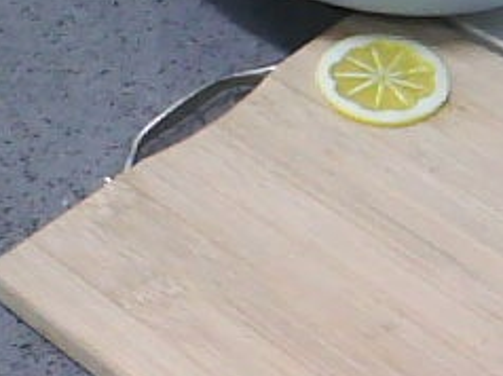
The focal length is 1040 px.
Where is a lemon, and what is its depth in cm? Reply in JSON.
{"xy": [385, 79], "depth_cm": 45.0}
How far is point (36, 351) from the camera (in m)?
0.373
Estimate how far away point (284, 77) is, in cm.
45.1
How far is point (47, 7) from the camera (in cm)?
49.6
